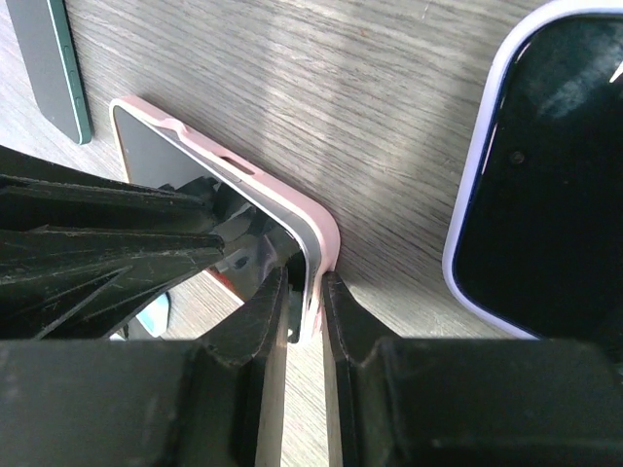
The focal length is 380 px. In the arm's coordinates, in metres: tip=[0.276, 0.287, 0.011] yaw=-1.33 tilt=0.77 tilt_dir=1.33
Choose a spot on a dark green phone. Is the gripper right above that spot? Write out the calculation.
Dark green phone: at (54, 68)
Spot straight below the gripper: (305, 279)
Gap right in the image ≈ -0.213 m
Gap up in the image ≈ 0.058 m
Image right, in the arm's axes = (cos(yaw), sin(yaw)) = (cos(-1.33), sin(-1.33)) = (0.238, -0.971)
Image up, in the arm's axes = (-sin(yaw), cos(yaw)) = (0.971, 0.238)
Move = gap right * image right + gap up * image up = -0.213 * (0.238, -0.971) + 0.058 * (0.971, 0.238) = (0.006, 0.221) m
New position = tip + move = (0.276, 0.287) + (0.006, 0.221) = (0.282, 0.508) m
Distance to move = sqrt(0.006^2 + 0.221^2) = 0.221 m
Lined up (within 0.02 m)? 0.221 >= 0.02, so no
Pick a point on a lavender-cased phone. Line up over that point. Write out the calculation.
Lavender-cased phone: at (545, 186)
Spot straight below the gripper: (305, 279)
Gap right in the image ≈ 0.068 m
Gap up in the image ≈ 0.060 m
Image right, in the arm's axes = (cos(yaw), sin(yaw)) = (cos(-1.33), sin(-1.33)) = (0.238, -0.971)
Image up, in the arm's axes = (-sin(yaw), cos(yaw)) = (0.971, 0.238)
Move = gap right * image right + gap up * image up = 0.068 * (0.238, -0.971) + 0.060 * (0.971, 0.238) = (0.074, -0.052) m
New position = tip + move = (0.276, 0.287) + (0.074, -0.052) = (0.350, 0.235) m
Distance to move = sqrt(0.074^2 + (-0.052)^2) = 0.090 m
Lined up before moving (within 0.02 m)? 0.090 >= 0.02, so no
